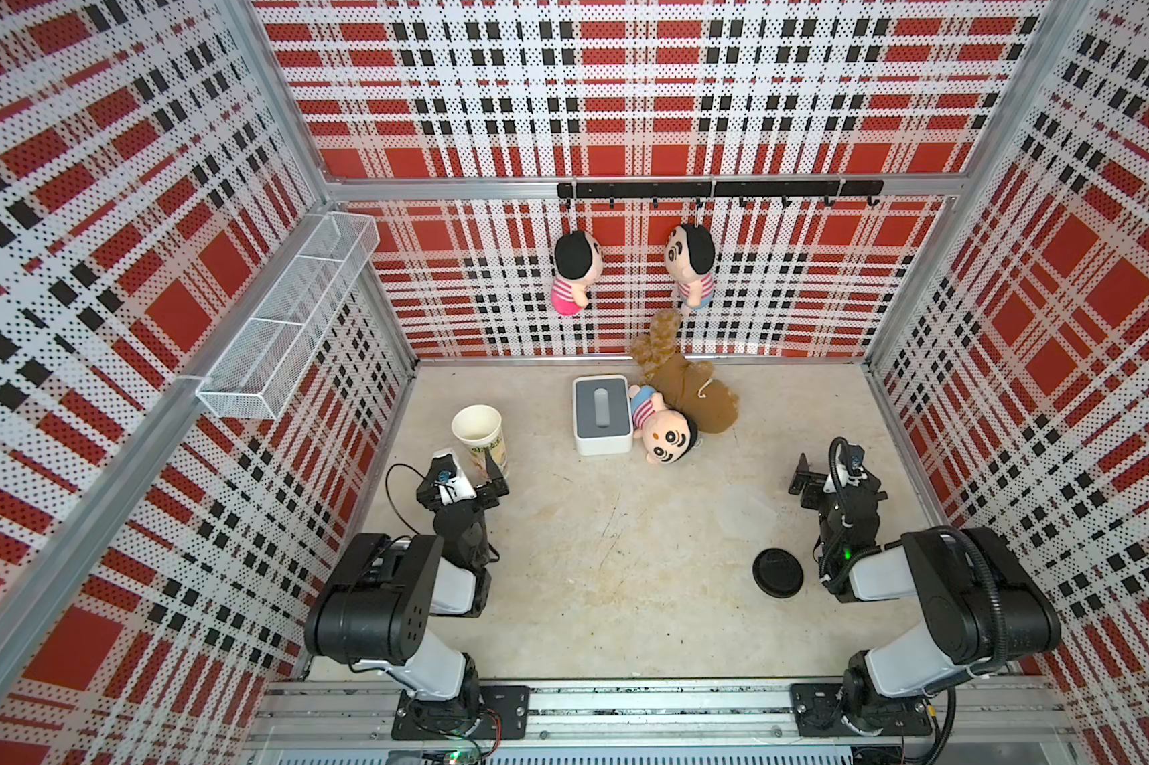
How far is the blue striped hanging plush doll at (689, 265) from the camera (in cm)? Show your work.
Actual size: about 16.1 cm
Edge pixels: (689, 223), (689, 307)
Size in the image = 307 - 223 = 84 px
Focal length: about 490 px
Depth = focal length * actual size / size in the image = 490 * 16.1 / 84 = 93.9 cm
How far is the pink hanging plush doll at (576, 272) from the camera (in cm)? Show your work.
Actual size: about 16.7 cm
Edge pixels: (576, 230), (576, 315)
Size in the image = 315 - 230 = 85 px
Depth = focal length * actual size / size in the image = 490 * 16.7 / 85 = 96.3 cm
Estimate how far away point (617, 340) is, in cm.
126.9
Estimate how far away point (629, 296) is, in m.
1.158
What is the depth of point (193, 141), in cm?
65.5
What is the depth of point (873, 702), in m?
0.647
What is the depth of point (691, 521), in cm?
96.4
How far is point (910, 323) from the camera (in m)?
1.139
